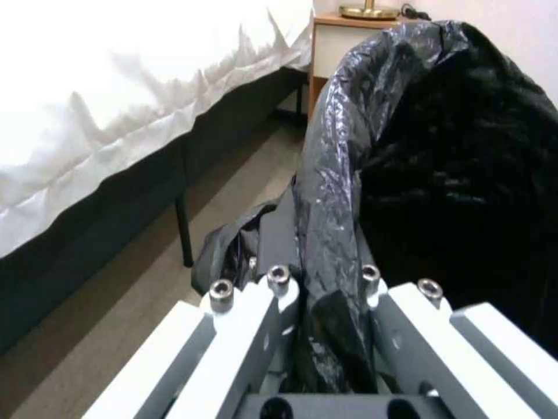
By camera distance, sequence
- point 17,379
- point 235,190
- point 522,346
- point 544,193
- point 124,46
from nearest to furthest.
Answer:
1. point 522,346
2. point 544,193
3. point 124,46
4. point 17,379
5. point 235,190

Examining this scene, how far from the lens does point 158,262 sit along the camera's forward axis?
0.792 meters

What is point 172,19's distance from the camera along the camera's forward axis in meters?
0.499

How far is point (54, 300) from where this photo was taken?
1.406 feet

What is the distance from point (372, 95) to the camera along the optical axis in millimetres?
129

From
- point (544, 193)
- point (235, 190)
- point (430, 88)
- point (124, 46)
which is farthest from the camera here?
point (235, 190)

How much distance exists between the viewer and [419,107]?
0.159 m

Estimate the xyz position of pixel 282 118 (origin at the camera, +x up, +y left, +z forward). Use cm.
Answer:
(37.5, -2.6, 162.1)

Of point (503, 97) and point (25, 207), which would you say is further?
point (25, 207)

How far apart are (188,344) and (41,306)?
1.553 feet

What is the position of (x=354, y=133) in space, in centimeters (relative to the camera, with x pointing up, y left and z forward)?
(2.2, -3.2, 11.6)

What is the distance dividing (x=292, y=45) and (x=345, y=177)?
0.876 meters

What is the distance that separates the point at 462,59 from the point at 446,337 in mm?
120

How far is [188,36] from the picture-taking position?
535 millimetres

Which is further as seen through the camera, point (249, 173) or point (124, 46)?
point (249, 173)

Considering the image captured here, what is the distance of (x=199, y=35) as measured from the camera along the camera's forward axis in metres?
0.564

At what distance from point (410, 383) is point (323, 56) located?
3.781ft

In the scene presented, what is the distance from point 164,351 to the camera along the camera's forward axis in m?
0.072

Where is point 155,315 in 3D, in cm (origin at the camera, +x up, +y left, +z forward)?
(-19.6, 29.0, 67.0)

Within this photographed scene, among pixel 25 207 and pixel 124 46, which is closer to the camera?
pixel 25 207

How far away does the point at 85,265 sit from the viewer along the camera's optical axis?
1.535ft

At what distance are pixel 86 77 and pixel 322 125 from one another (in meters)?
0.382

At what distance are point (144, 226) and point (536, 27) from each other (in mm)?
1477
